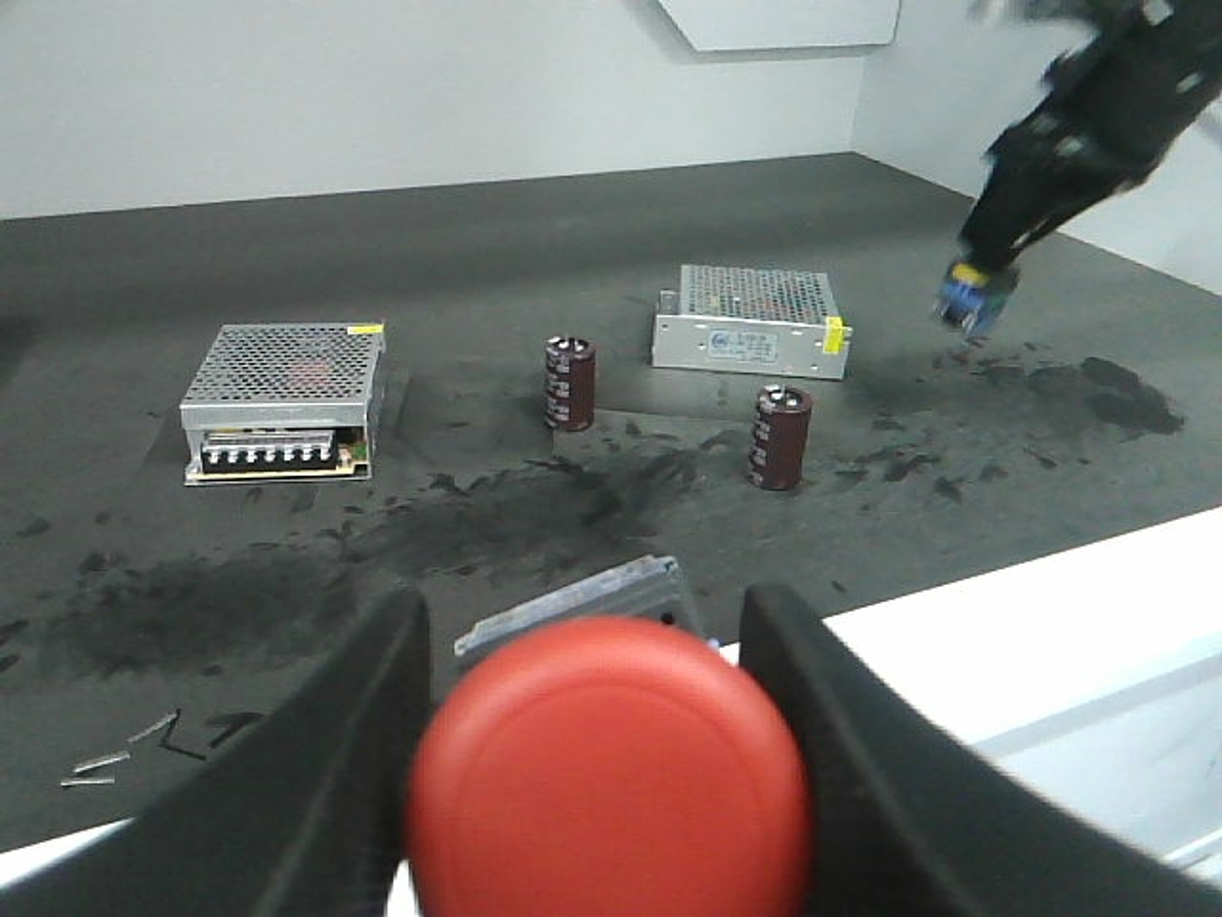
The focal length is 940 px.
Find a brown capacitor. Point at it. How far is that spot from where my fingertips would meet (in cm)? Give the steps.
Where the fingertips would meet: pixel (591, 652), depth: about 12.0 cm
Brown capacitor: pixel (783, 405), depth: about 49.7 cm
Forward = object depth - fingertip depth = 49.7 - 12.0 = 37.7 cm
Right of the fingertips: about 10.2 cm
Down from the fingertips: about -3.6 cm
Straight-line distance = sqrt(forward^2 + right^2 + down^2) = sqrt(37.7^2 + 10.2^2 + (-3.6)^2) = 39.2 cm
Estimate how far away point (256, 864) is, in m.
0.062
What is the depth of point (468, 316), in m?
0.710
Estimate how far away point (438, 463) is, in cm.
53.2
